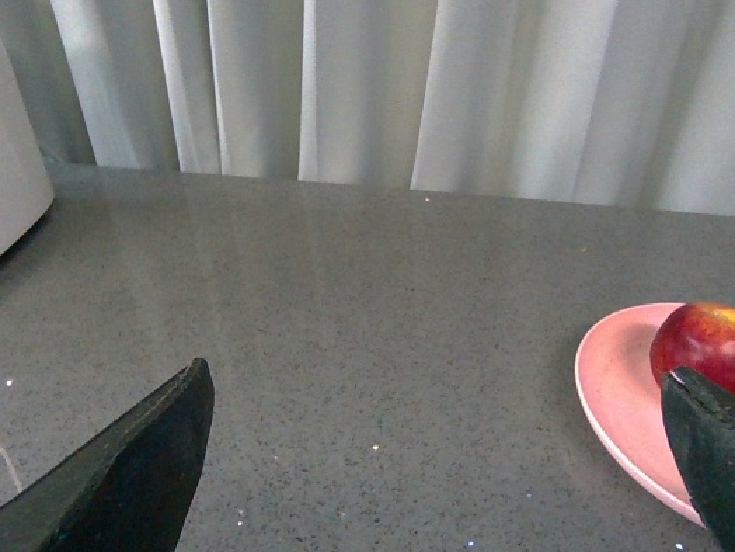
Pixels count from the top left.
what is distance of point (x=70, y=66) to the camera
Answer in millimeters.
742 millimeters
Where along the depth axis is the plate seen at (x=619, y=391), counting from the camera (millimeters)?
424 millimeters
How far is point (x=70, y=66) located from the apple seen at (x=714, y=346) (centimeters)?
79.9 centimeters
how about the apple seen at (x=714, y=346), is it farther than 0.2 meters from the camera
yep
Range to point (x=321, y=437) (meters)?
0.397 meters
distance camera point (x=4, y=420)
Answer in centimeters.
41.7 centimeters
